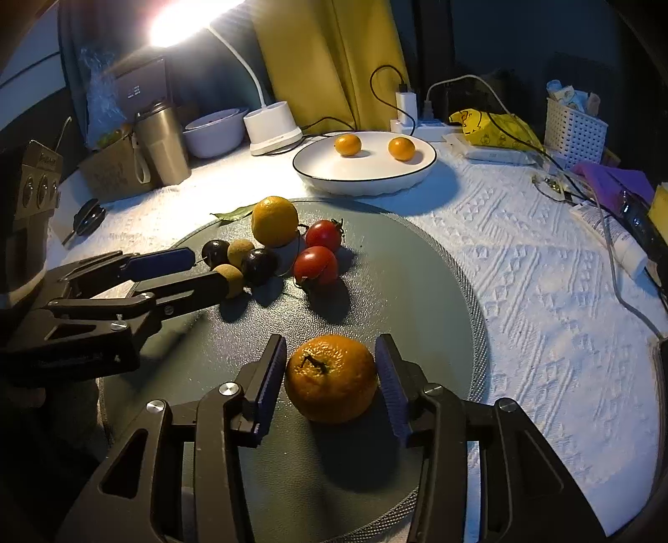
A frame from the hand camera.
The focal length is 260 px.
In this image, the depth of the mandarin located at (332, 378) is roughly 10.0 cm.
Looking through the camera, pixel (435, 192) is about 25.7 cm away.
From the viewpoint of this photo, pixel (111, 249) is 28.2 cm away.
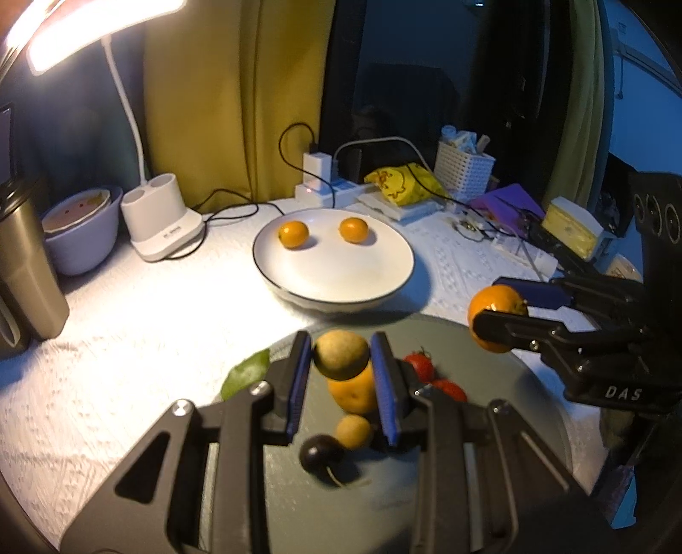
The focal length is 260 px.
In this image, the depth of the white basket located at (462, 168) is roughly 43.8 cm.
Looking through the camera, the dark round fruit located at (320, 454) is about 12.5 cm away.
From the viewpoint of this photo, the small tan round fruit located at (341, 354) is 11.3 cm away.
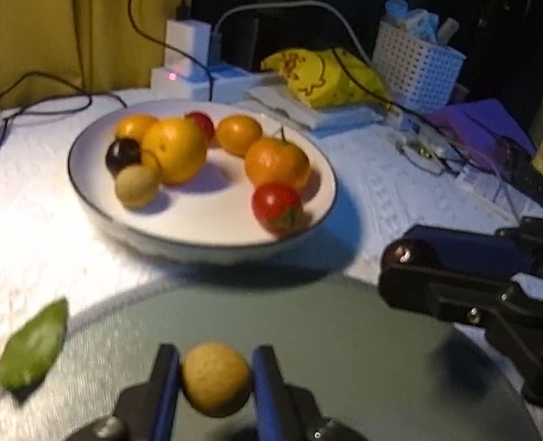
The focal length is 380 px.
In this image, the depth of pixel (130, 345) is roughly 15.2 cm.
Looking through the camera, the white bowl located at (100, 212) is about 17.5 cm away.
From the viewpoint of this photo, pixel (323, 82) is 36.2 cm away.
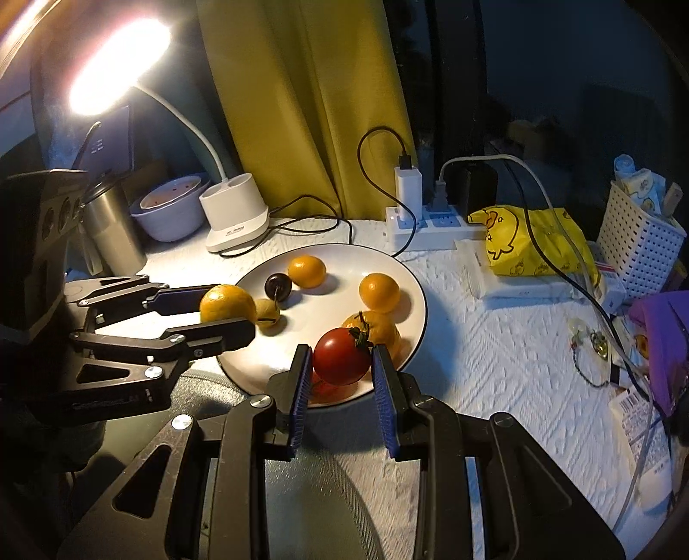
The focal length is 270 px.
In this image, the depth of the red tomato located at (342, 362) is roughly 11.1 cm.
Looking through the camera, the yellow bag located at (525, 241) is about 19.2 cm away.
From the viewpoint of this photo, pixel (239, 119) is 30.3 cm away.
